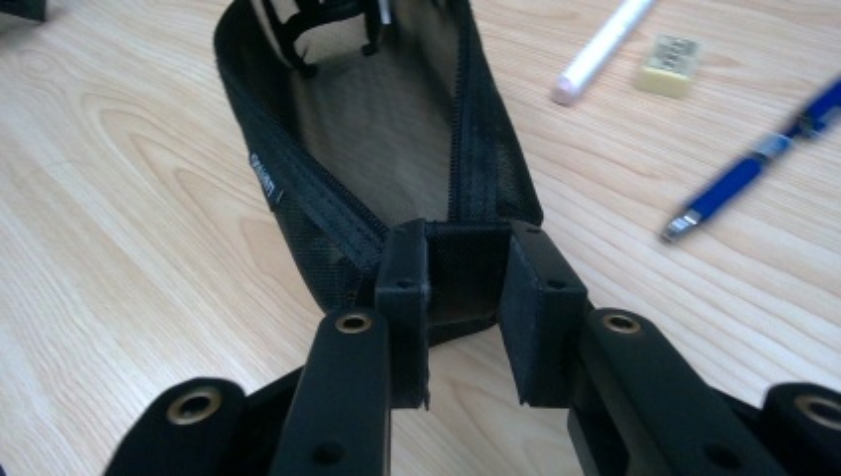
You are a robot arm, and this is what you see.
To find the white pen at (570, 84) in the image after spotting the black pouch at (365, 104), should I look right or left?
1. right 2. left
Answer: 1. right
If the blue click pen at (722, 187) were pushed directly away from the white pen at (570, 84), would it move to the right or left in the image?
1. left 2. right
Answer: 2. right
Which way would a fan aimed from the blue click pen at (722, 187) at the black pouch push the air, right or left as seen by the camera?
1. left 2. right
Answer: 1. left
